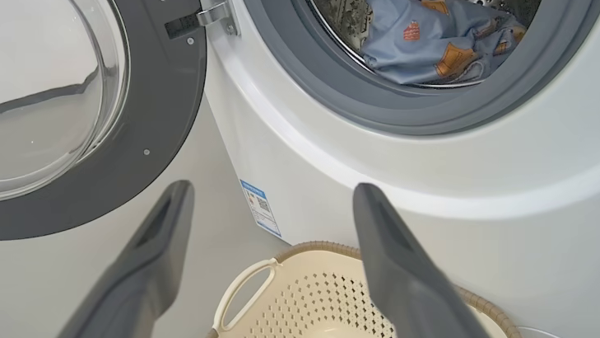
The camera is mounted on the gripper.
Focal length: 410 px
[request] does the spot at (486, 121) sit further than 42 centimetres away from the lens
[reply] no
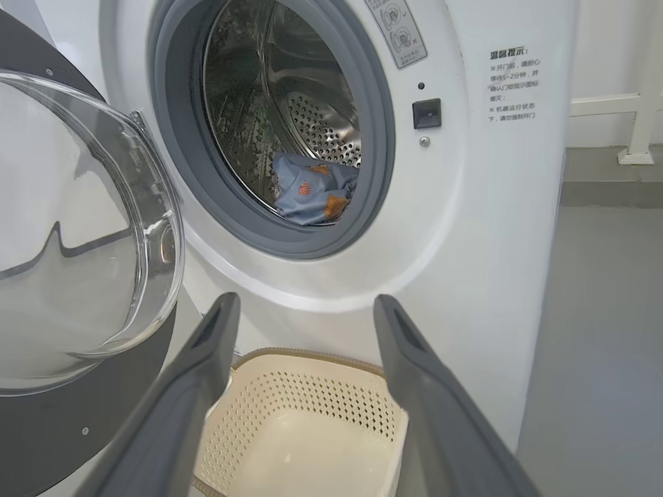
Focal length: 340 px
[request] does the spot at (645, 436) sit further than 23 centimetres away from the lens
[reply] yes
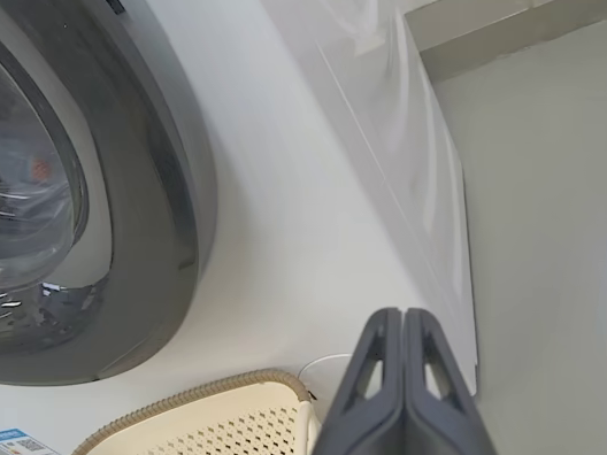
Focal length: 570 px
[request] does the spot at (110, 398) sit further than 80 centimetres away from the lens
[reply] no
